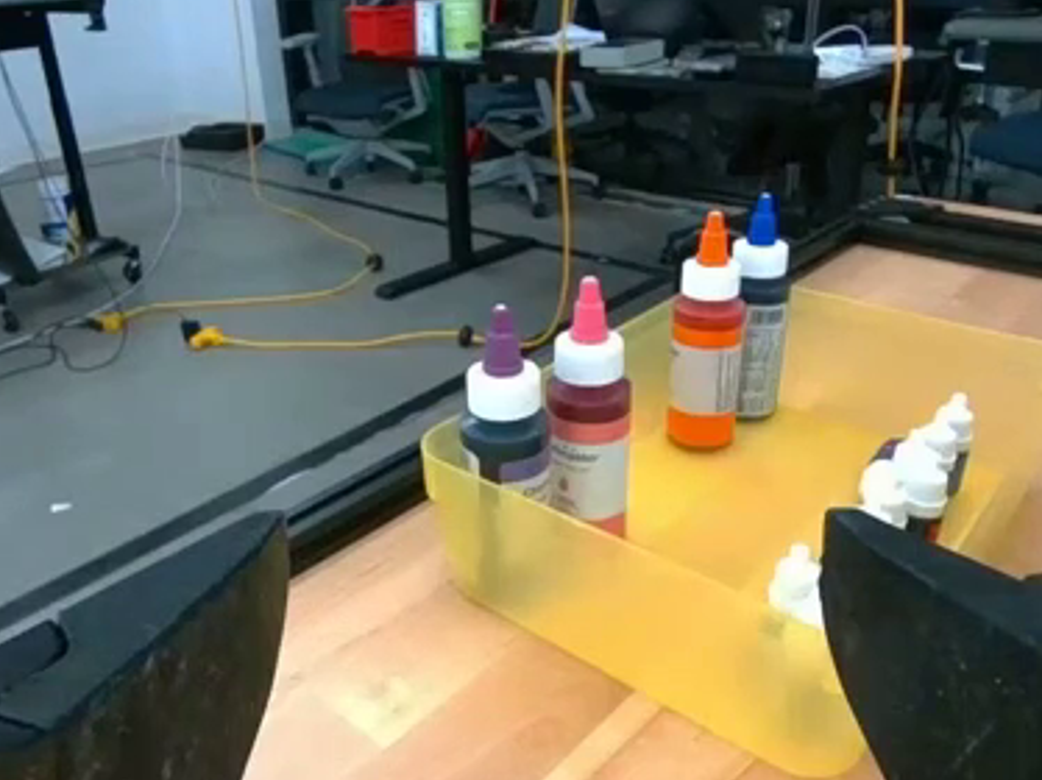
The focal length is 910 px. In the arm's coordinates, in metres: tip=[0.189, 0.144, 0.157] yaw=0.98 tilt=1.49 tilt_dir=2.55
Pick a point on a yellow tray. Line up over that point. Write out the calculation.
Yellow tray: pixel (692, 656)
Going straight down, the gripper lands: below the image
Gap right in the image ~ 0.060 m
Gap up in the image ~ 0.145 m
Image right, in the arm's axes = (cos(yaw), sin(yaw)) = (cos(0.98), sin(0.98)) = (0.557, 0.830)
Image up, in the arm's axes = (-sin(yaw), cos(yaw)) = (-0.830, 0.557)
Move = gap right * image right + gap up * image up = 0.060 * (0.557, 0.830) + 0.145 * (-0.830, 0.557) = (-0.087, 0.131) m
Target = tip + move = (0.189, 0.144) + (-0.087, 0.131) = (0.102, 0.275) m
Length of the move = sqrt((-0.087)**2 + 0.131**2) = 0.157 m
Lined up before the move (within 0.02 m)? 0.157 >= 0.02, so no
